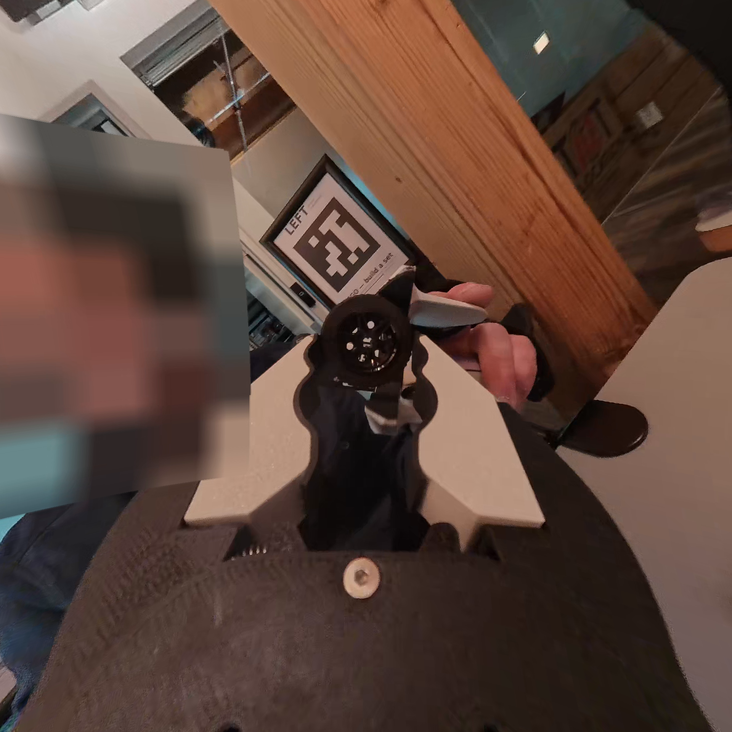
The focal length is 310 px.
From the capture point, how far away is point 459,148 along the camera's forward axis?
0.422 m

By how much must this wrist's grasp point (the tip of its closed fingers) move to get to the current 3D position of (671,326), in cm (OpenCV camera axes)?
(32.9, -2.7, 17.9)

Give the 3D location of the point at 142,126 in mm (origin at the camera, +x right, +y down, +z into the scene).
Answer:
(-1041, -1113, 1427)

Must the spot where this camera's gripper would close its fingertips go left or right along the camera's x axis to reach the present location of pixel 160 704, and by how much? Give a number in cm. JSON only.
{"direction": "left", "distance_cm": 2.6}

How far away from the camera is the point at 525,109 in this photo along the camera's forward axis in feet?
7.933

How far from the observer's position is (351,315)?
0.138 metres

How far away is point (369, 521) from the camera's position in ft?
1.310

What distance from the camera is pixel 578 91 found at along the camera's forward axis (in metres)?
2.375

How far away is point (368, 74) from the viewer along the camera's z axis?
0.393 meters

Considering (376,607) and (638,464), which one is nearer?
(376,607)

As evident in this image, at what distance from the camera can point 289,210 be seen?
2.335 feet

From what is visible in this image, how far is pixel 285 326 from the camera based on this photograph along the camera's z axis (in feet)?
7.258

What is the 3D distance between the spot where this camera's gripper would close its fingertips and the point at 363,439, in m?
0.311

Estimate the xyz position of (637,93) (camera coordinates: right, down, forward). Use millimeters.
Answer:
(2135, -2141, 2414)

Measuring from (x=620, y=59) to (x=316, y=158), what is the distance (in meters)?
2.608

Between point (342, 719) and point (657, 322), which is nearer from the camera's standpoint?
point (342, 719)

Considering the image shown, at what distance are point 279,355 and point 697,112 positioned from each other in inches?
157.59

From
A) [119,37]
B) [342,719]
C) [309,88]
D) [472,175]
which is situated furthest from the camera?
[119,37]

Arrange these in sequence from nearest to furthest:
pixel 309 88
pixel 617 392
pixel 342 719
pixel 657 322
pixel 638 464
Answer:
pixel 342 719
pixel 638 464
pixel 617 392
pixel 657 322
pixel 309 88

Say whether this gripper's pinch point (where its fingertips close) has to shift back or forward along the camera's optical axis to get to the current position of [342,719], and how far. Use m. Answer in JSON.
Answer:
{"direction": "back", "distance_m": 0.116}

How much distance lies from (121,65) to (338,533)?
2.125m

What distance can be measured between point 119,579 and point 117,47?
2.225 metres

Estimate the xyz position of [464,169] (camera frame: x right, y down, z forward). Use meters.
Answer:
(0.136, -0.273, 0.426)

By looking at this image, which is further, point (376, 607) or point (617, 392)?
point (617, 392)

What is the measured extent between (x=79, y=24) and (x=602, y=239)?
2203 mm

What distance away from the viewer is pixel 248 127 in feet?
10.210

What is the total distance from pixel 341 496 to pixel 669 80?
160.21 inches
